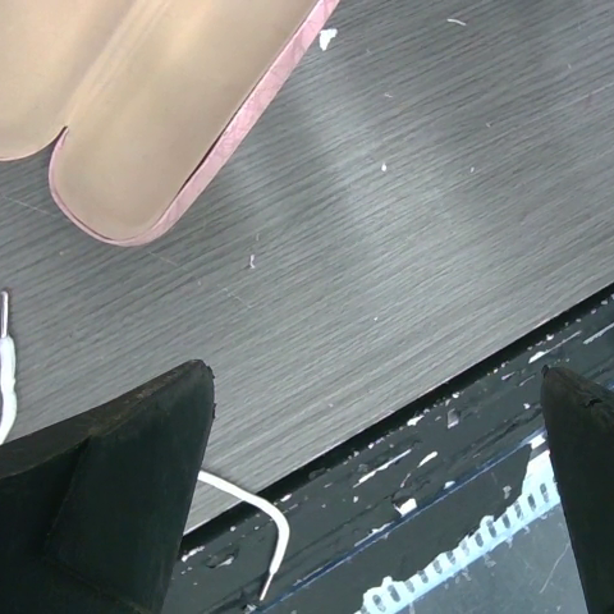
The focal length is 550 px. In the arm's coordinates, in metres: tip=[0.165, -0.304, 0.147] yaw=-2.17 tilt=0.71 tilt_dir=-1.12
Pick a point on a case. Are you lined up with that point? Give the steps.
Case: pixel (131, 79)
Going straight down, the gripper lands at: (272, 279)
Offset right in the picture ≈ -0.053 m
Offset up in the picture ≈ 0.086 m
Picture right, in the arm's axes = (cos(yaw), sin(yaw)) = (cos(-2.17), sin(-2.17)) = (-0.564, -0.826)
Picture up, in the arm's axes = (-sin(yaw), cos(yaw)) = (0.826, -0.564)
Move = offset right * picture right + offset up * picture up = -0.053 * (-0.564, -0.826) + 0.086 * (0.826, -0.564) = (0.101, -0.005) m
New position = tip + move = (0.165, -0.304) + (0.101, -0.005) = (0.266, -0.309) m
Length of the move = sqrt(0.101^2 + (-0.005)^2) = 0.101 m
Lined up (within 0.02 m)? 0.101 >= 0.02, so no
